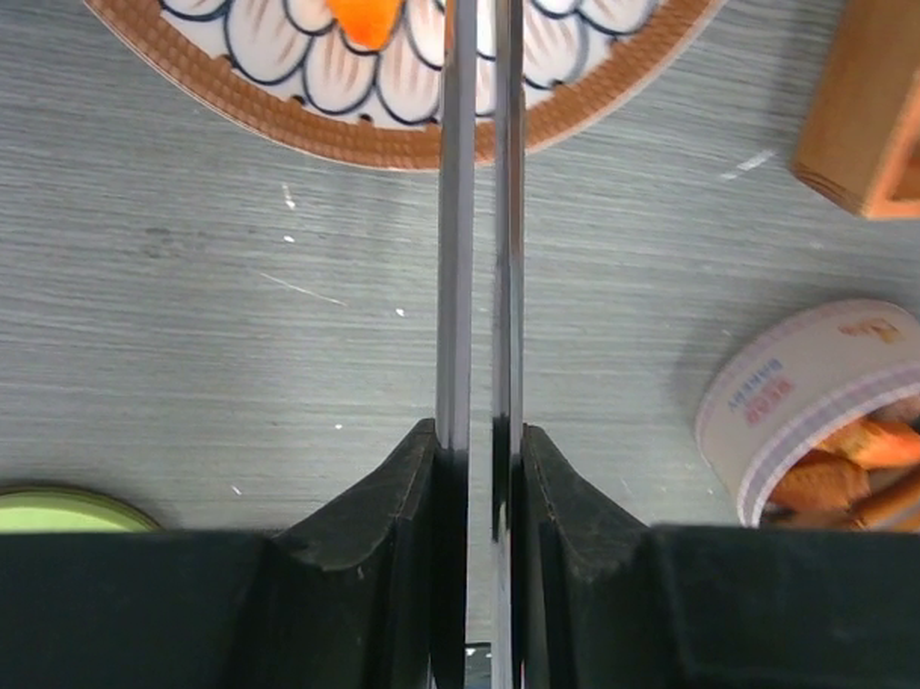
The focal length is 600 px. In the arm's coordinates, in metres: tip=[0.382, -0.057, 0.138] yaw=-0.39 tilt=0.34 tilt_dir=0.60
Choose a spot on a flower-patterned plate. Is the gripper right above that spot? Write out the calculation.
Flower-patterned plate: pixel (274, 64)
Where the gripper would land: (425, 246)
Offset right in the picture ~ -0.046 m
Offset up in the picture ~ 0.073 m
Picture right, in the arm's axes = (cos(yaw), sin(yaw)) = (cos(-0.39), sin(-0.39)) = (0.925, -0.380)
Picture up, in the arm's axes = (-sin(yaw), cos(yaw)) = (0.380, 0.925)
Move = offset right * picture right + offset up * picture up = -0.046 * (0.925, -0.380) + 0.073 * (0.380, 0.925) = (-0.015, 0.085) m
Goal = tip + move = (0.382, -0.057) + (-0.015, 0.085) = (0.367, 0.028) m
Length of the move = sqrt((-0.015)**2 + 0.085**2) = 0.086 m
Lined up (within 0.02 m)? 0.086 >= 0.02, so no
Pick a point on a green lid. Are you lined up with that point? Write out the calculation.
Green lid: pixel (41, 509)
Where the gripper would land: (425, 246)
Offset right in the picture ~ -0.187 m
Offset up in the picture ~ -0.116 m
Picture right, in the arm's axes = (cos(yaw), sin(yaw)) = (cos(-0.39), sin(-0.39)) = (0.925, -0.380)
Picture up, in the arm's axes = (-sin(yaw), cos(yaw)) = (0.380, 0.925)
Move = offset right * picture right + offset up * picture up = -0.187 * (0.925, -0.380) + (-0.116) * (0.380, 0.925) = (-0.217, -0.036) m
Goal = tip + move = (0.382, -0.057) + (-0.217, -0.036) = (0.165, -0.093) m
Length of the move = sqrt((-0.217)**2 + (-0.036)**2) = 0.220 m
Lined up (within 0.02 m)? 0.220 >= 0.02, so no
